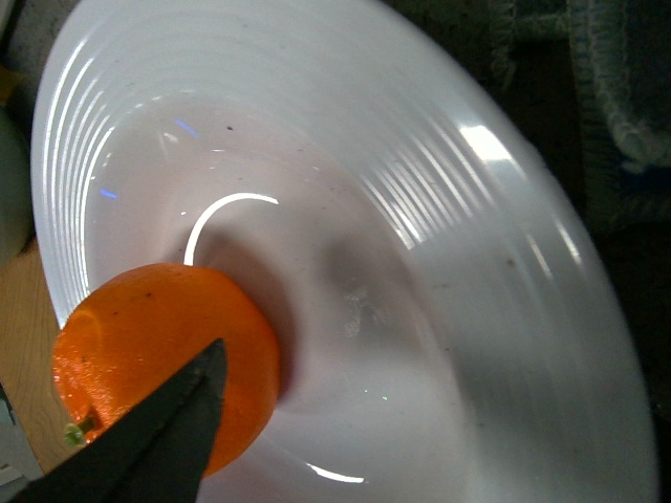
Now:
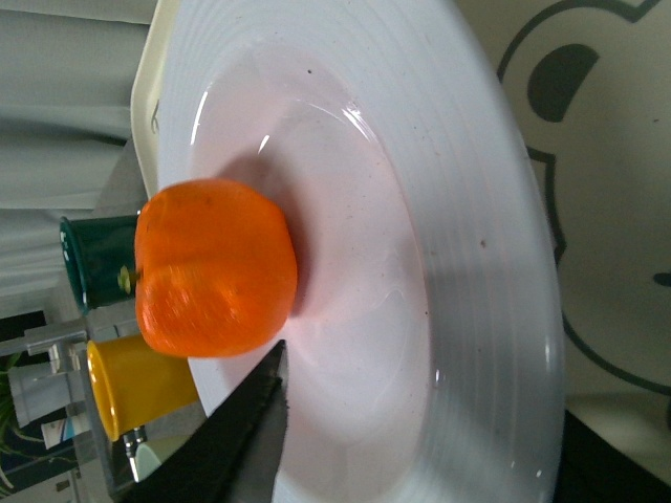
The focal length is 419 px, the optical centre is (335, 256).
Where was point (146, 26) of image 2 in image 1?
out of view
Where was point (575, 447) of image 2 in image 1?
on the gripper
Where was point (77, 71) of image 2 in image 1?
out of view
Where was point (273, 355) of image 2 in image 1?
on the gripper
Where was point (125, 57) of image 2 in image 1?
out of view
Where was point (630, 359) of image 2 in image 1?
out of view
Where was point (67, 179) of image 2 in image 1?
out of view
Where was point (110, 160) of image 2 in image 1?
out of view
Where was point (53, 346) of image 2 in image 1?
out of view
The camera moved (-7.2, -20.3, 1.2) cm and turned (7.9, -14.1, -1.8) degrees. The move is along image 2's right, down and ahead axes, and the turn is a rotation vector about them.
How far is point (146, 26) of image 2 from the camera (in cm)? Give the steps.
Match in image 1: out of view, so can't triangulate
Depth ≈ 26.1 cm
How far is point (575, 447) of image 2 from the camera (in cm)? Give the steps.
Match in image 1: it moves with the camera, so can't triangulate
Depth ≈ 6.7 cm
